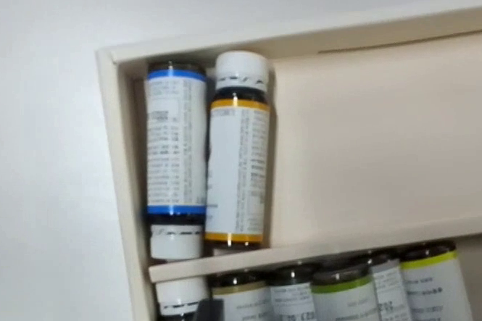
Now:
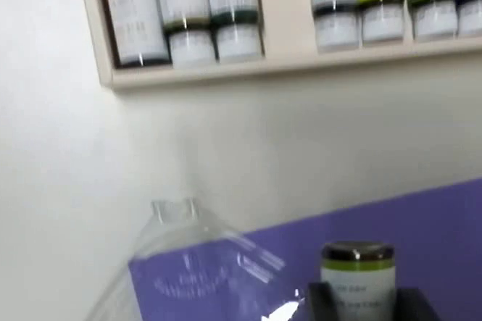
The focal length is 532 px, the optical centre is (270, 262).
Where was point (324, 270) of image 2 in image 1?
moved
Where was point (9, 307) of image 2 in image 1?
out of view
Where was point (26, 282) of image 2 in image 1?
out of view
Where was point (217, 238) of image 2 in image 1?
out of view
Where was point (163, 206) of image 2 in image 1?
out of view
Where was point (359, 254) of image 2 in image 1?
moved
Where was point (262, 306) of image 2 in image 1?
out of view
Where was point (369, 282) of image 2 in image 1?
moved
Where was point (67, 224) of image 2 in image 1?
out of view
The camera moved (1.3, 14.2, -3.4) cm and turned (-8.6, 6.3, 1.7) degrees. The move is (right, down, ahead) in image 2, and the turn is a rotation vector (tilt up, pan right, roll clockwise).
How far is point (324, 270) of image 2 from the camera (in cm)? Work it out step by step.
In image 1: it moved, so can't triangulate
Depth by eye ~ 16.4 cm
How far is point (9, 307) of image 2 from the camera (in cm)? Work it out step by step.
In image 1: out of view, so can't triangulate
Depth by eye ~ 29.5 cm
